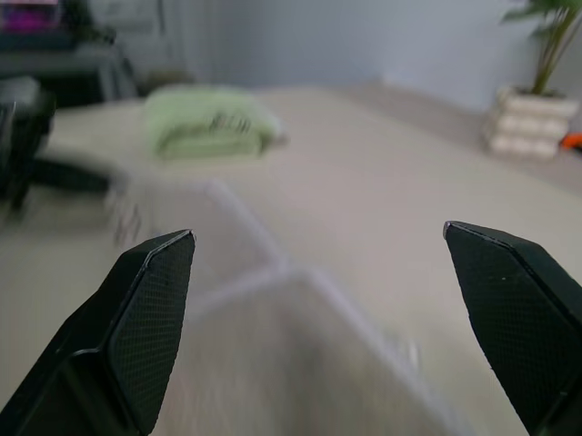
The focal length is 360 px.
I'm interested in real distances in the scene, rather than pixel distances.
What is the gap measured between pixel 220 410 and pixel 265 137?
33.7 cm

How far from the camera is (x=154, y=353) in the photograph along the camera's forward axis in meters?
0.071

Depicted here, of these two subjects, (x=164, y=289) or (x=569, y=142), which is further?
(x=569, y=142)

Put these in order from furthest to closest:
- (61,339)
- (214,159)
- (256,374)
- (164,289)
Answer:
(214,159), (256,374), (164,289), (61,339)

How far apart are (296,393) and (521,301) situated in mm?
145

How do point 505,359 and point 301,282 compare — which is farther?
point 301,282

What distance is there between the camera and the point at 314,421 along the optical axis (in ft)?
0.573

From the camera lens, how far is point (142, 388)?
0.065m

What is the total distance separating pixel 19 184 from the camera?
25.8 cm

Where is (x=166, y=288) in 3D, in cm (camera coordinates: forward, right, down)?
(7.9, -2.7, 1.6)

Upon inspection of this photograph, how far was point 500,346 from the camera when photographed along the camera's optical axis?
7.6 cm

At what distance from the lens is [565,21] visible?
0.428 m

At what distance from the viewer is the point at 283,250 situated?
28.2 centimetres

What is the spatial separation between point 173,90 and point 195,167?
0.141m

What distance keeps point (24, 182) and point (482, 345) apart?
11.77 inches

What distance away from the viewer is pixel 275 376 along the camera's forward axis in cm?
19.4

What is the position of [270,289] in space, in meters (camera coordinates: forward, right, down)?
(0.247, -0.012, 0.049)

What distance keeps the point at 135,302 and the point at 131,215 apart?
276 mm

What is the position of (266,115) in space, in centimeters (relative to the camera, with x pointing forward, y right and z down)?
(46.7, -2.7, -13.2)

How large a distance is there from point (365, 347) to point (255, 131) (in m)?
0.303

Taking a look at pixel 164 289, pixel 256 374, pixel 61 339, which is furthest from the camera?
pixel 256 374

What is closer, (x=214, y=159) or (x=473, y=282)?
(x=473, y=282)

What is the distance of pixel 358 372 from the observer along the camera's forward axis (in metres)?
0.197
